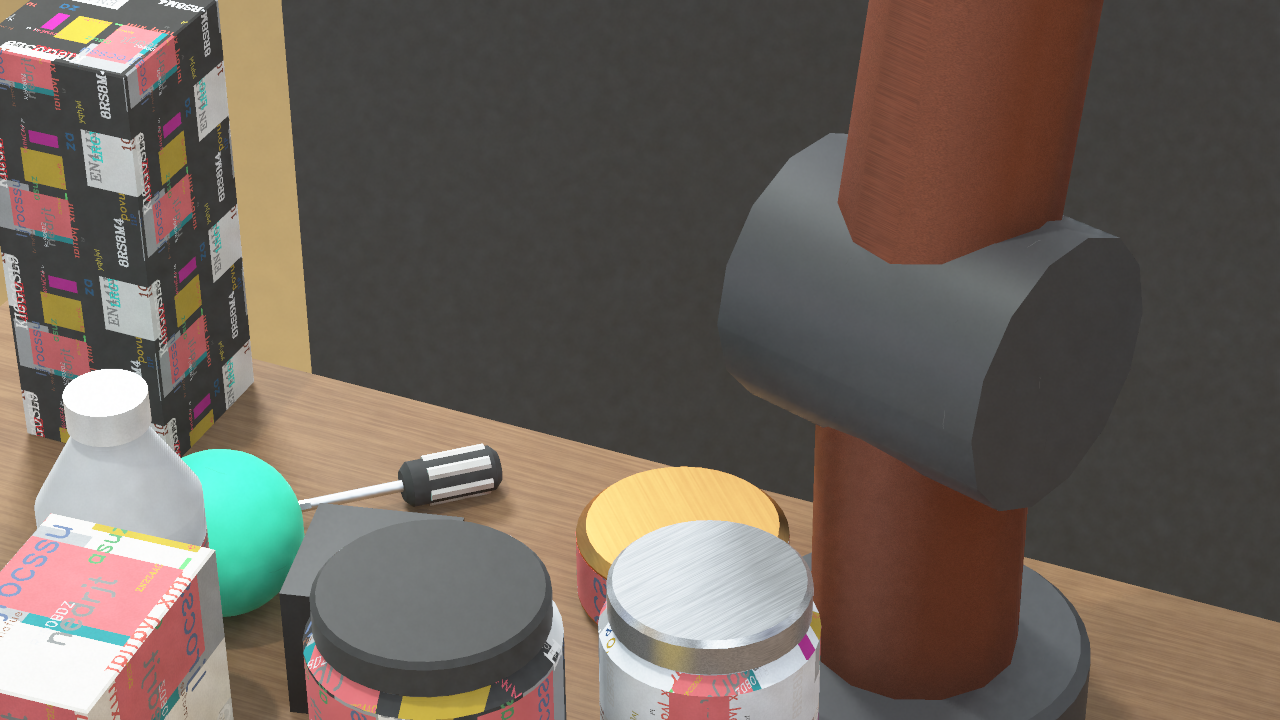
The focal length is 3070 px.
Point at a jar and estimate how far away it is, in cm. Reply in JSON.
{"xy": [709, 628], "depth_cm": 102.4}
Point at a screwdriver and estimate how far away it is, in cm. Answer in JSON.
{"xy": [431, 479], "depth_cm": 127.7}
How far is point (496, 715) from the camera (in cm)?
100.9
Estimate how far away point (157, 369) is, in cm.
128.1
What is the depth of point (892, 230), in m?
1.032
